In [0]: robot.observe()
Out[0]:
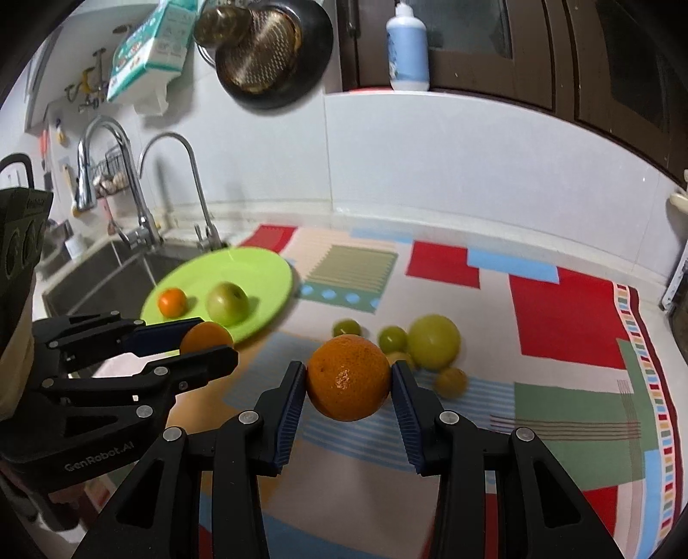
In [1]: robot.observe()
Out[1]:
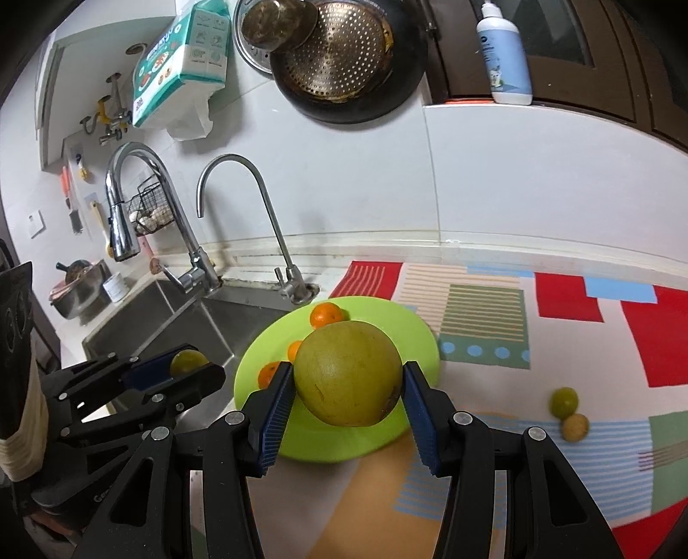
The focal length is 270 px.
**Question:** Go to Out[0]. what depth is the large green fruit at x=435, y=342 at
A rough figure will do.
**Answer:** roughly 8 in

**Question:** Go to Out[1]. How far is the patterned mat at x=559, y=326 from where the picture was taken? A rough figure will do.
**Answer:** roughly 10 in

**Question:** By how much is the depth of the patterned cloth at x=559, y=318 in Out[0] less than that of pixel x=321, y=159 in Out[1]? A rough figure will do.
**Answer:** 5 in

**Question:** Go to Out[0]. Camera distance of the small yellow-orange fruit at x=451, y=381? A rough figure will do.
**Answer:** roughly 8 in

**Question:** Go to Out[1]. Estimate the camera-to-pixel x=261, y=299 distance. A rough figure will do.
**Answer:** roughly 19 in

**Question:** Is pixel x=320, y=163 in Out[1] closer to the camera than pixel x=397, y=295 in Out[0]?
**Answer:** no

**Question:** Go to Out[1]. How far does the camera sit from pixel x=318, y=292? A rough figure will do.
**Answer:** roughly 17 in

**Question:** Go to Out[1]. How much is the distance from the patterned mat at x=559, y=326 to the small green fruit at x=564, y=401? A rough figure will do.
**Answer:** roughly 5 in

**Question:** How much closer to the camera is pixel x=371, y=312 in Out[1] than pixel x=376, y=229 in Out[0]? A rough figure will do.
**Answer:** 4 in

